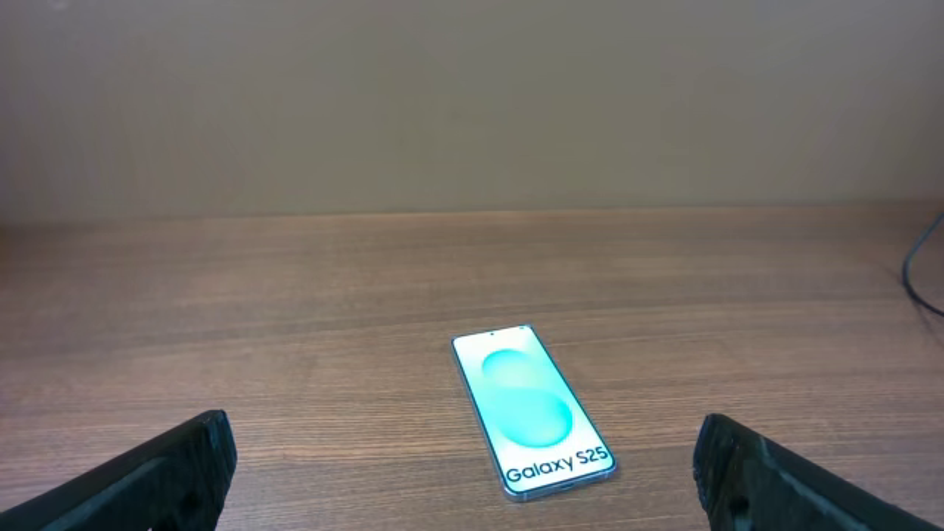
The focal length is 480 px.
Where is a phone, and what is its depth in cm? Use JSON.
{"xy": [552, 456], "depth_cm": 28.5}
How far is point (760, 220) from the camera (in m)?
0.609
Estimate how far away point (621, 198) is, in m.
0.642
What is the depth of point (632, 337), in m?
0.399
